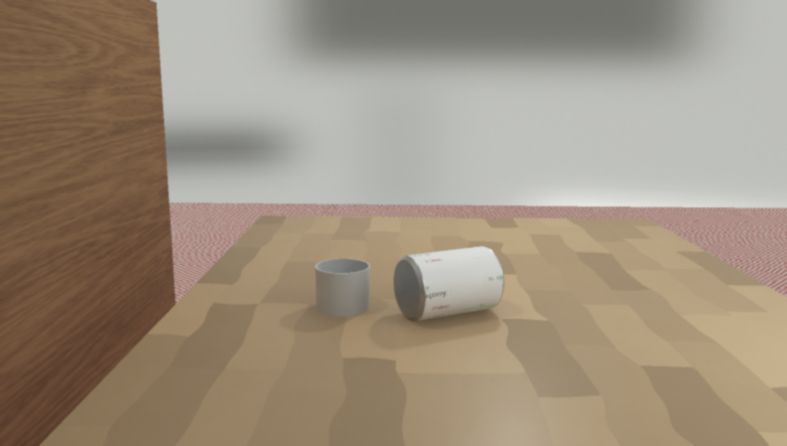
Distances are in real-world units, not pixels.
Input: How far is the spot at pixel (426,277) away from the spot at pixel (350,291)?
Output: 3.8 inches
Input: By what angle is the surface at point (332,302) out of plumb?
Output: 1°
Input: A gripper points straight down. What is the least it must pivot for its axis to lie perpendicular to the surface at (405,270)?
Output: 90°
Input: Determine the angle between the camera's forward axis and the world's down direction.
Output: 78°
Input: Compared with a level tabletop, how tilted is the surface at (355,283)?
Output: 90°
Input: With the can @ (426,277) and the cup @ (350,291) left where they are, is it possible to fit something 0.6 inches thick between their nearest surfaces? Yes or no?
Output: yes
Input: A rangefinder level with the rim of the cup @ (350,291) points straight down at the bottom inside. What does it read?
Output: 1.9 inches
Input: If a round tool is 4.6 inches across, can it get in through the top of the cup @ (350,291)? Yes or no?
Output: no
